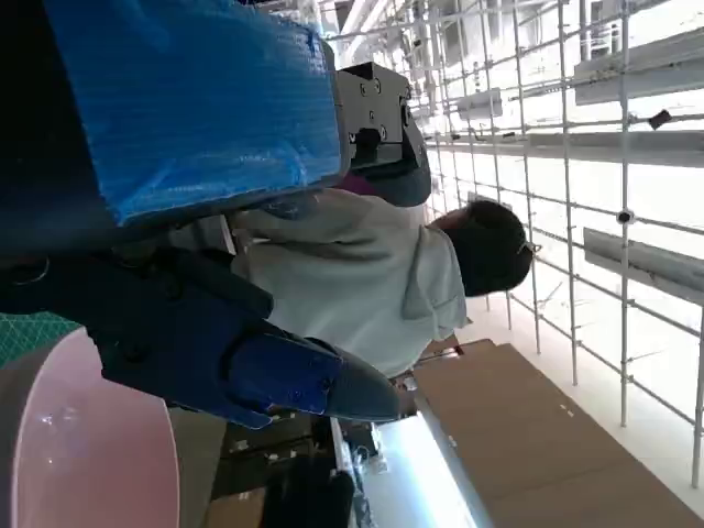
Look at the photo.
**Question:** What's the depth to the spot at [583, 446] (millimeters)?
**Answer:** about 2959 millimeters

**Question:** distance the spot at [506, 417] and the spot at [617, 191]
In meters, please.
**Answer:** about 1.908 meters

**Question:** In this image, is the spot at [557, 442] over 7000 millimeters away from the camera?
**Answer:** no

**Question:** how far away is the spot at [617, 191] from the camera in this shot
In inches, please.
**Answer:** about 127.1 inches

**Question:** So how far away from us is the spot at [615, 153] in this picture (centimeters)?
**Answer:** about 302.4 centimeters

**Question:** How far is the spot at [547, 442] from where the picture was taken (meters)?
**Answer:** about 3.026 meters

